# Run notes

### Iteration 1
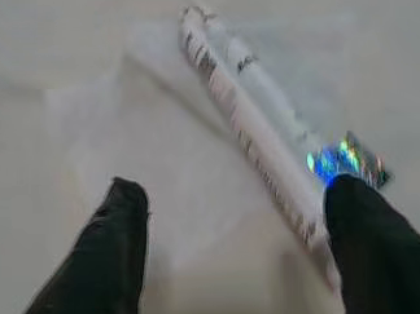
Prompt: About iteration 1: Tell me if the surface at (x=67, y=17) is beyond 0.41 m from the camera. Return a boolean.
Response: false


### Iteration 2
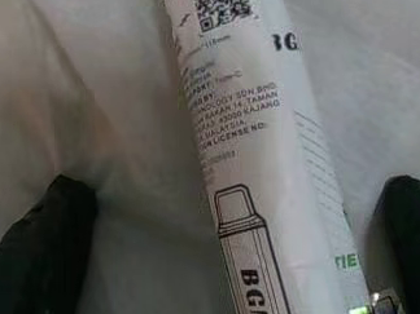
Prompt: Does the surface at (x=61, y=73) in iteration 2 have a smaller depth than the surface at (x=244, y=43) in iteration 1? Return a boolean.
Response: true

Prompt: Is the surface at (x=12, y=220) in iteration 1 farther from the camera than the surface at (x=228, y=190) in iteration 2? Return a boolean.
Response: true


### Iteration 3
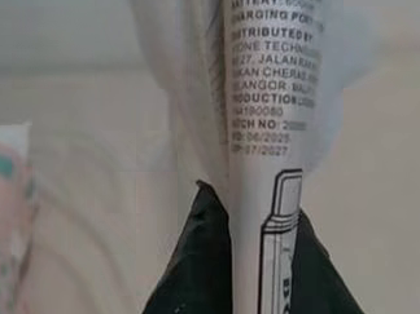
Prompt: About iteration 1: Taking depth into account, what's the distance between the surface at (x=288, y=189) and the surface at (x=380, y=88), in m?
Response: 0.056 m

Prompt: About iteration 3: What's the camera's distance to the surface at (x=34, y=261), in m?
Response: 0.655 m

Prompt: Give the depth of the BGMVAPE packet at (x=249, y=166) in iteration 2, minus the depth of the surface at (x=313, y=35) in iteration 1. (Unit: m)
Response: -0.152 m

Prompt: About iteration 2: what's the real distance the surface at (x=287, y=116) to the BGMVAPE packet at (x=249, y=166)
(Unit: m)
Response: 0.010 m

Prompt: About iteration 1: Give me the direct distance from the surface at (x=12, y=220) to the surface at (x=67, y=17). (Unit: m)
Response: 0.114 m

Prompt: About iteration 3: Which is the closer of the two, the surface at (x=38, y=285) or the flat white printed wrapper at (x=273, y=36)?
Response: the flat white printed wrapper at (x=273, y=36)

